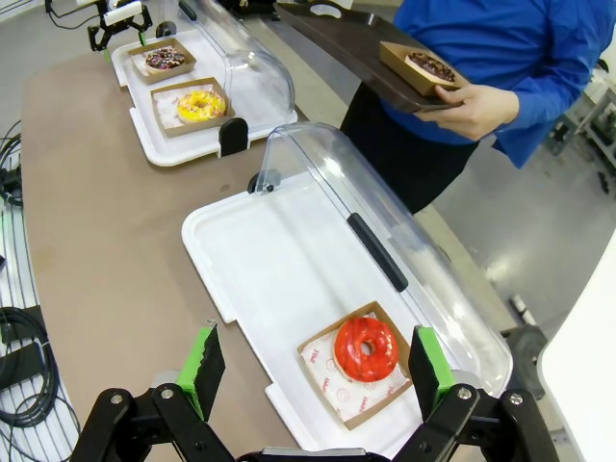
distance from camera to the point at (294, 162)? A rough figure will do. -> 54 centimeters
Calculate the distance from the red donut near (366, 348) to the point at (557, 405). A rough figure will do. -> 48 centimeters
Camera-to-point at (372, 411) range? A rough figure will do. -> 42 centimeters
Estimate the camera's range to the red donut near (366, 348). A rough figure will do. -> 46 centimeters
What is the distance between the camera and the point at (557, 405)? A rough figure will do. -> 53 centimeters
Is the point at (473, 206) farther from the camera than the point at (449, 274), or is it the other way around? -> the point at (473, 206)
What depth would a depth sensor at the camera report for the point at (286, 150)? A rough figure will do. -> 48 centimeters
